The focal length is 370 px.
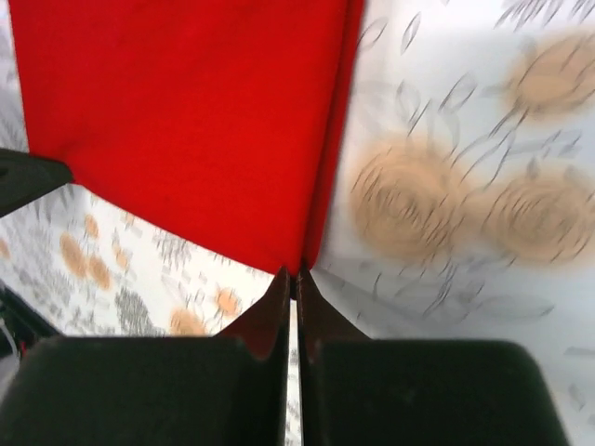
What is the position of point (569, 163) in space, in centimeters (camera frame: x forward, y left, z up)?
(9.8, -7.4, 1.7)

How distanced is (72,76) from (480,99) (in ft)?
0.691

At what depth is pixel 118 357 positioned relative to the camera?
0.033m

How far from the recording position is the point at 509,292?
4.62 inches

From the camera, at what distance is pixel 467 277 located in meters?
0.124

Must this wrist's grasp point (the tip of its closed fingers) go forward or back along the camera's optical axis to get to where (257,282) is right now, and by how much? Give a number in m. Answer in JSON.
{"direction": "forward", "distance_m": 0.035}

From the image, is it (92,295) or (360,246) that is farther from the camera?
(92,295)

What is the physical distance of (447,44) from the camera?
4.18 inches

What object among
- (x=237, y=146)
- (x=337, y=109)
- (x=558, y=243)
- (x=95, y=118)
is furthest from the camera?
(x=95, y=118)

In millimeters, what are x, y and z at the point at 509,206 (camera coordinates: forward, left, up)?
(110, -64, 6)

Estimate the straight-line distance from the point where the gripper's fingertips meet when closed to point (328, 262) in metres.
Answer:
0.016

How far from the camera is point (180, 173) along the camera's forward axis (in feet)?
0.593

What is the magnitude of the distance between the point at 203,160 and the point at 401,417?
0.156 metres

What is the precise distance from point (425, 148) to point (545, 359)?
7.9 centimetres

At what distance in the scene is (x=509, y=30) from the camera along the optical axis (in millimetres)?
97

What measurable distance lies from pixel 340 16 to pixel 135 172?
0.451 ft

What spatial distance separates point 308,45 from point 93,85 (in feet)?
0.449

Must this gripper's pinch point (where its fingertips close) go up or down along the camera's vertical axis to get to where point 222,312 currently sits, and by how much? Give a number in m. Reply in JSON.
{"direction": "down", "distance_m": 0.030}

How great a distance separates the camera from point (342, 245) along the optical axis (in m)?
0.149

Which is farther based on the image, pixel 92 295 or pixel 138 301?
pixel 92 295

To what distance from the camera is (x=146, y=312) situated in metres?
0.260

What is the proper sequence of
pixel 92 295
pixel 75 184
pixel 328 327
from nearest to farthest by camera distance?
pixel 328 327 → pixel 75 184 → pixel 92 295

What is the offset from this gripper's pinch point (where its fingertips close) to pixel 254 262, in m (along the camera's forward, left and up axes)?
(0.026, 0.019, 0.002)

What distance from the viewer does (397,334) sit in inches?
5.76

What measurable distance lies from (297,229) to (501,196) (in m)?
0.074

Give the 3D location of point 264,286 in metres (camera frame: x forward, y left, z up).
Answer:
(0.182, 0.017, -0.030)
